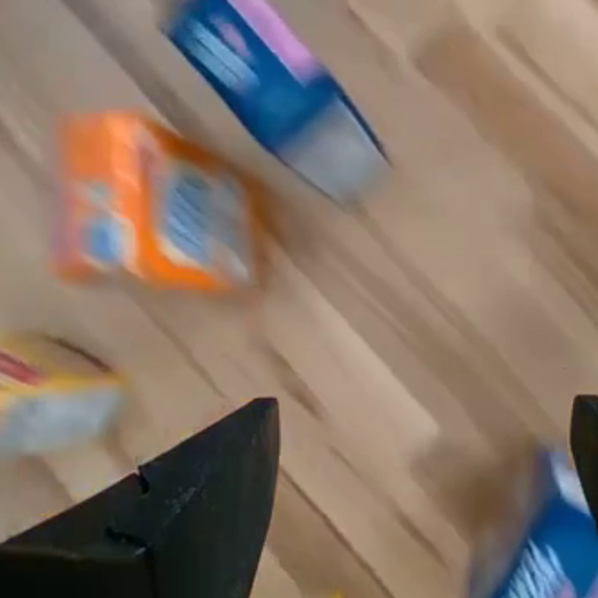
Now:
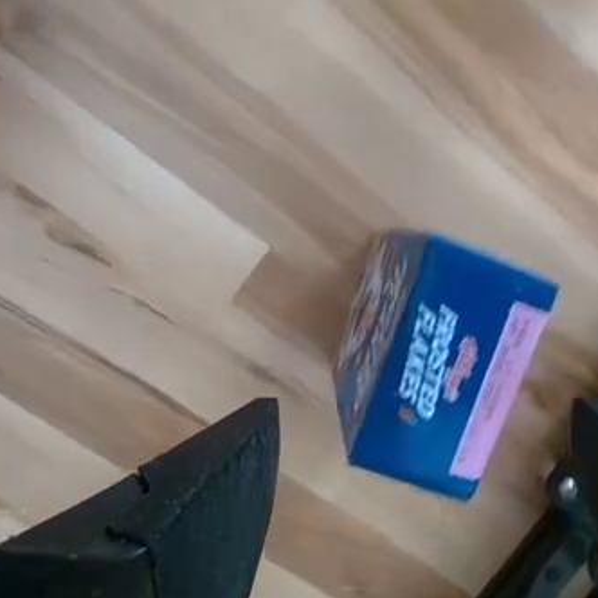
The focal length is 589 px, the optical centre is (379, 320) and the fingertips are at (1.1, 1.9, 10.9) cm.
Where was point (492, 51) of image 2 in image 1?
out of view
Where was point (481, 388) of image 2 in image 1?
out of view
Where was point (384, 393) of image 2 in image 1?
out of view
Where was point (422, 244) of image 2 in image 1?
[547, 493]
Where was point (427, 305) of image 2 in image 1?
[536, 542]
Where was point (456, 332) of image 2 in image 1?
[557, 575]
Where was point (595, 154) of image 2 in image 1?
out of view
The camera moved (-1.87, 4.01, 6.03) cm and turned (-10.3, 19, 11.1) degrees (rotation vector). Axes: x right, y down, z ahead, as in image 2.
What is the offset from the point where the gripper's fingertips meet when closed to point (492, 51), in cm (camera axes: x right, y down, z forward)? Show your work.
Same point in image 1: out of view, so can't triangulate
Depth ≈ 28.0 cm
Right of the camera = (x - centre x) · depth / focal length = (492 - 379) · 28.0 / 589 = 5.4 cm
Down from the camera = (y - centre y) · depth / focal length = (51 - 320) · 28.0 / 589 = -12.8 cm
From the fingertips = (right, down, depth) - fingertips = (5.4, -12.8, 28.0) - (1.1, 1.9, 10.9) = (4.3, -14.7, 17.1) cm
Between the fingers? no
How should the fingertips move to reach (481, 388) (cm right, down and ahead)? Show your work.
Same point in image 1: out of view, so can't triangulate
Depth ≈ 17.6 cm
Right of the camera = (x - centre x) · depth / focal length = (481 - 379) · 17.6 / 589 = 3.0 cm
Down from the camera = (y - centre y) · depth / focal length = (388 - 320) · 17.6 / 589 = 2.0 cm
From the fingertips = (right, down, depth) - fingertips = (3.0, 2.0, 17.6) - (1.1, 1.9, 10.9) = (1.9, 0.1, 6.7) cm
Between the fingers? no
